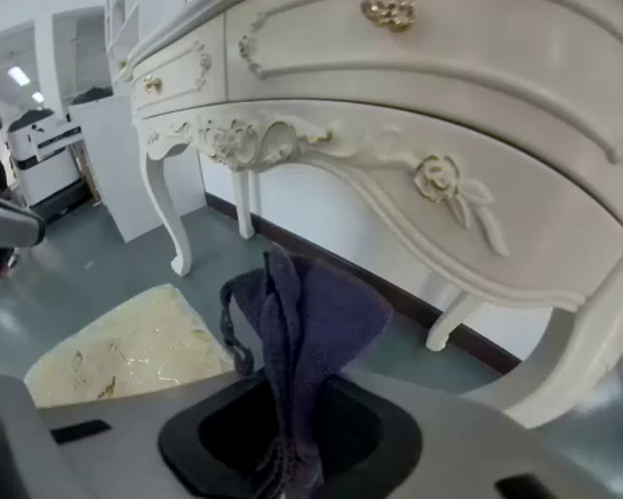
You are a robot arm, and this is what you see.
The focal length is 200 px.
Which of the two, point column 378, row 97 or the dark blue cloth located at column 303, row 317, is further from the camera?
I think point column 378, row 97.
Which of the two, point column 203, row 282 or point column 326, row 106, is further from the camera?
I think point column 203, row 282.
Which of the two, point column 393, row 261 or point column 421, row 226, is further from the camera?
I think point column 393, row 261.
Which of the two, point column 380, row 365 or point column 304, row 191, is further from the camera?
I think point column 304, row 191.
